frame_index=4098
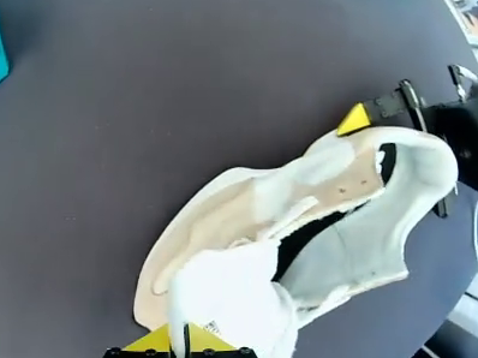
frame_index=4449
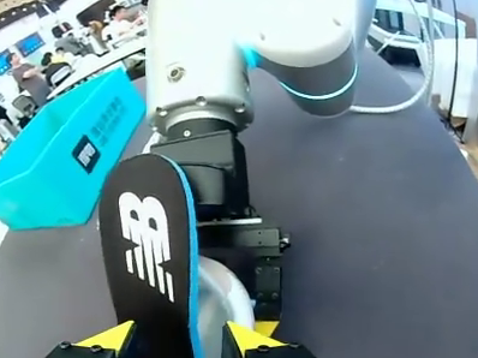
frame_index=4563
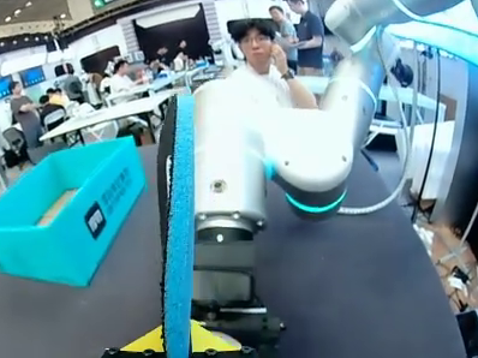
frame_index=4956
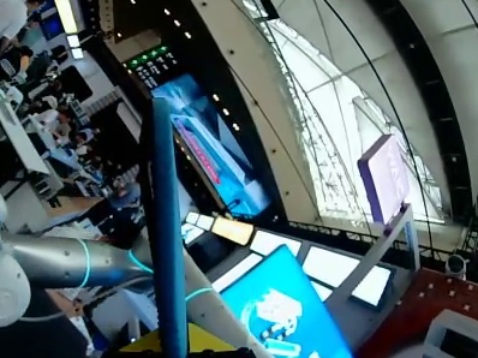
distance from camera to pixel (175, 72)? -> ~637cm
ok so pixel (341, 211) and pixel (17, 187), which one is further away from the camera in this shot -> Pixel (341, 211)
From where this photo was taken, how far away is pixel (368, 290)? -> ~254cm
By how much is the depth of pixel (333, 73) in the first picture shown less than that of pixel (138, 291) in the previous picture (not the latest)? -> 10cm
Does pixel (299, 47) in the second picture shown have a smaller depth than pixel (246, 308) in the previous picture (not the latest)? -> Yes
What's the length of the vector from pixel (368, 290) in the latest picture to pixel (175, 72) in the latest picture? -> ~647cm
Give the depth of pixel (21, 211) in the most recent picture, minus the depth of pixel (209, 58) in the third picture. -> -341cm
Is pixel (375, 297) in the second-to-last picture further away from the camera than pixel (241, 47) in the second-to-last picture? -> No
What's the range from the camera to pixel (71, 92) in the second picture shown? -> ~56cm
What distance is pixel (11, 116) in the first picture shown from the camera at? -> ~17cm
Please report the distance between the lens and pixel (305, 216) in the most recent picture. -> ~640cm
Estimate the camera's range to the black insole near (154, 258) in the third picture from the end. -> ~12cm
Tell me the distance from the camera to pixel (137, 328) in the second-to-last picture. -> ~29cm
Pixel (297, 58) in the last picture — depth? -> ~525cm
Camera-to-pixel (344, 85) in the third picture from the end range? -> ~24cm
